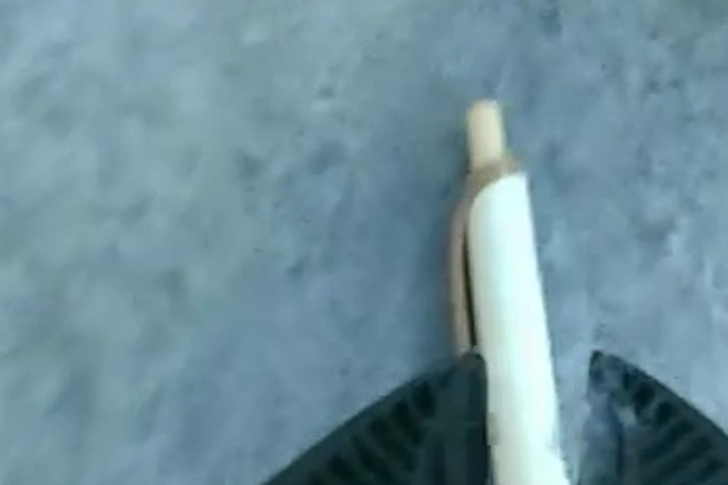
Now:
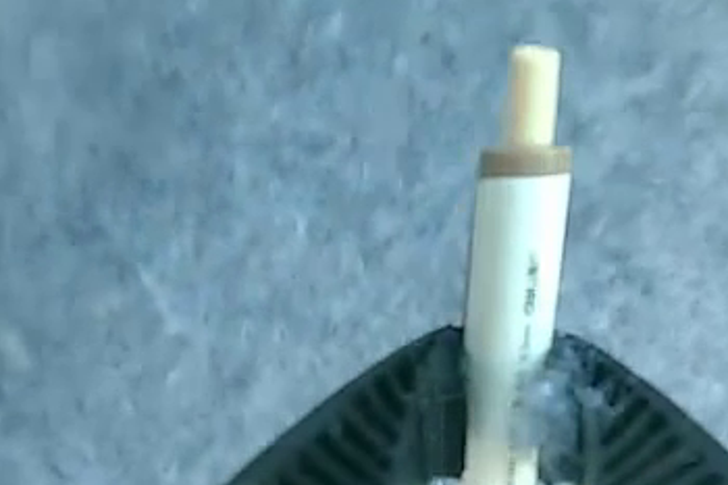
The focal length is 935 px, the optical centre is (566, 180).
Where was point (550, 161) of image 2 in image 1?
moved
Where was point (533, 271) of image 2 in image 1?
moved
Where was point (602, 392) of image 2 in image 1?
on the gripper
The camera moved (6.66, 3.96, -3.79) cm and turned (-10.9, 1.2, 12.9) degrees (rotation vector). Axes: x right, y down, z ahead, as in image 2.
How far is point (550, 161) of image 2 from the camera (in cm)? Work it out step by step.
Same point in image 1: it moved, so can't triangulate
Depth by eye ~ 11.6 cm
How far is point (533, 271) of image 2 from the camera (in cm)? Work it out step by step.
Same point in image 1: it moved, so can't triangulate
Depth by eye ~ 11.7 cm
